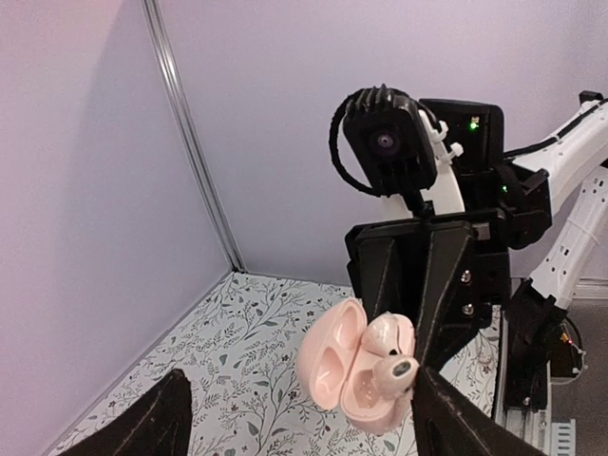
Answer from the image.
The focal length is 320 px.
[INFO] the raised earbud at (396, 367) horizontal side vs hand: right
[INFO] Hand cam up/down from the gripper axis for the case at (366, 404): down
[INFO] the case at (366, 404) lateral position vs fingertips: right: 2 centimetres
[INFO] distance from camera to the case at (366, 404): 10 centimetres
